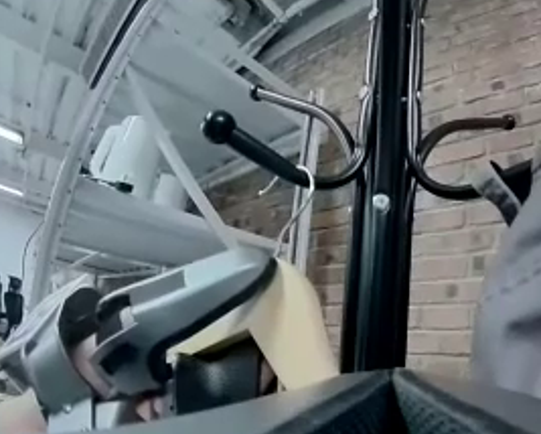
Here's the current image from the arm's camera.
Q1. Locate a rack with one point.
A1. column 383, row 114

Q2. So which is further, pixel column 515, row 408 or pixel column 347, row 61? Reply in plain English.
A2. Pixel column 347, row 61 is the farther one.

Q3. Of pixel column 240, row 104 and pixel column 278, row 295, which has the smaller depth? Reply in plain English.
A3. The nearer one is pixel column 278, row 295.

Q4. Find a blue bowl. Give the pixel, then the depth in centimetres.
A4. I don't see the blue bowl anywhere in the frame.

